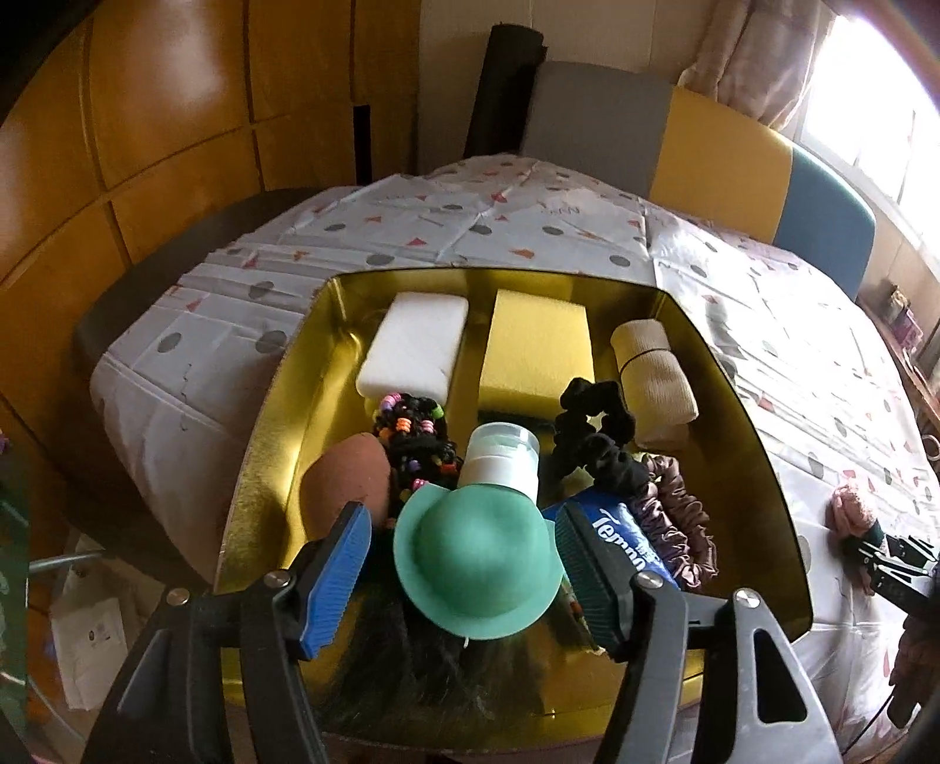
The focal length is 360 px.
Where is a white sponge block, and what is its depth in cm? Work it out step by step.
Pixel: (412, 354)
Opposite edges: (374, 337), (456, 357)
Size in the image = sqrt((456 - 374)^2 + (357 - 337)^2) = 84 px
Actual size ≈ 5.8 cm
Depth = focal length * actual size / size in the image = 360 * 5.8 / 84 = 24.9 cm
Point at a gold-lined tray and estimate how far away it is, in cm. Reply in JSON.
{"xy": [471, 685], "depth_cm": 13.1}
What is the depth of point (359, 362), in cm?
26.4
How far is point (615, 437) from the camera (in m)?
0.17
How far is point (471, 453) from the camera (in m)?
0.16
